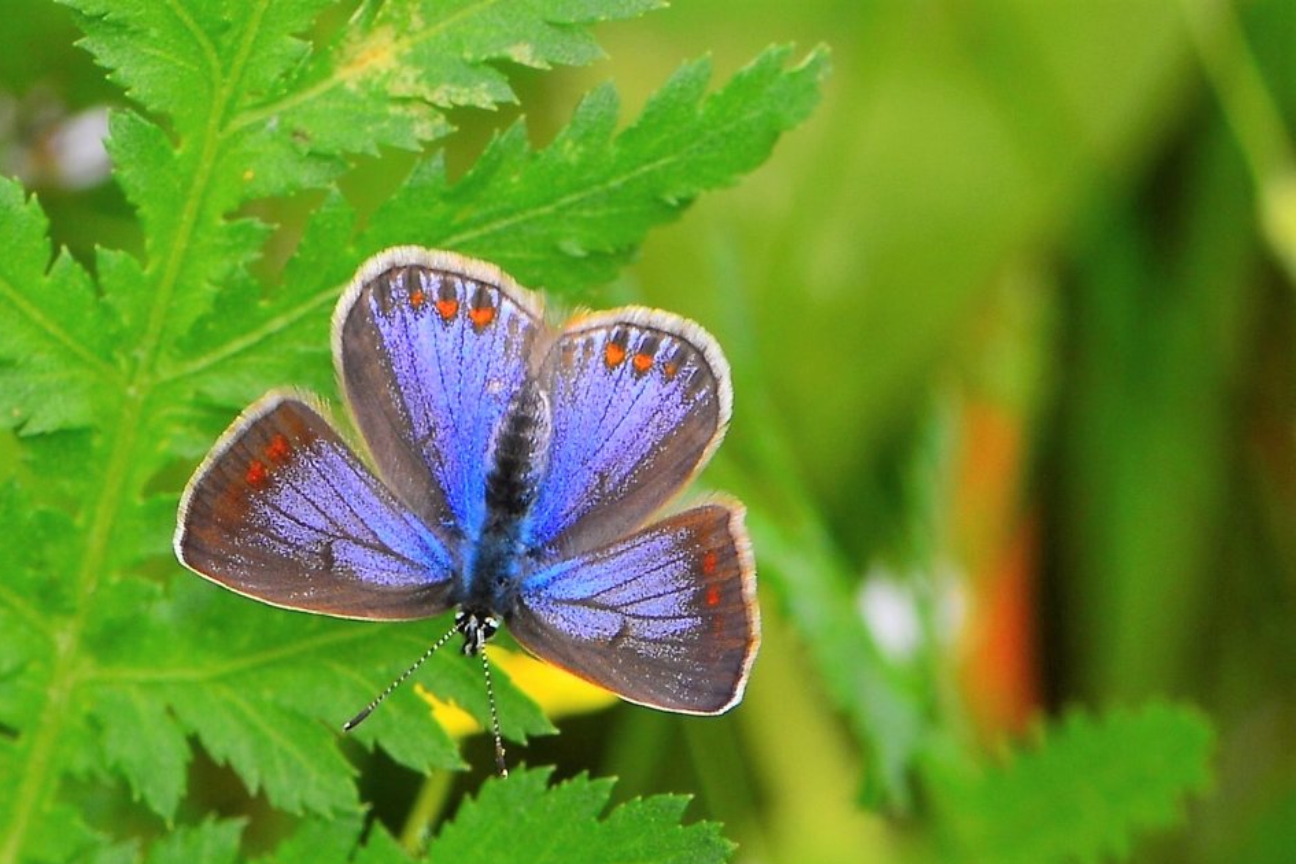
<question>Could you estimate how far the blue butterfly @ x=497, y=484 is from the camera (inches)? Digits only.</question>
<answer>5.5</answer>
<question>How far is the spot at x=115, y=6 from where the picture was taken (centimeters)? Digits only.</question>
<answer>11.2</answer>
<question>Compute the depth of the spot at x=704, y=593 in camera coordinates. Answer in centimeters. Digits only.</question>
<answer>12.7</answer>
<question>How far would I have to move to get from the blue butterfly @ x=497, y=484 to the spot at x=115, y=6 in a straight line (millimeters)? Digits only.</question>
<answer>37</answer>
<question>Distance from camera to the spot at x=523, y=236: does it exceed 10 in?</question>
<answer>no</answer>
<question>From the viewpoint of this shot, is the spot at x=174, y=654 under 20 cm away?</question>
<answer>yes</answer>
